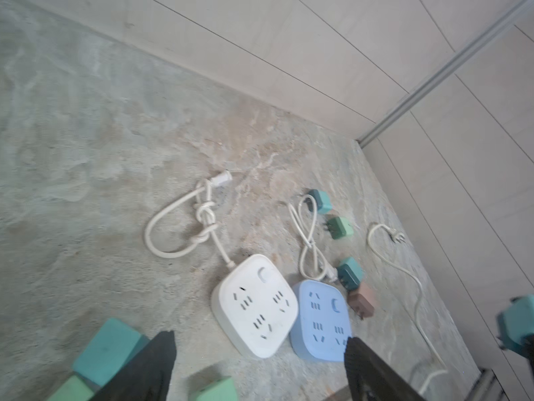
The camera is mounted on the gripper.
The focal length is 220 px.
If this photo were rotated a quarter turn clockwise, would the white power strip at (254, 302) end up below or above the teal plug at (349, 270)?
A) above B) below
A

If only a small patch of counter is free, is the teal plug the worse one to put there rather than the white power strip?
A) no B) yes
A

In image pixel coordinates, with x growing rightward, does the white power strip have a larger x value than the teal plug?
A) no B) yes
A

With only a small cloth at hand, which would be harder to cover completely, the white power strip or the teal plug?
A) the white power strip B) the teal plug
A

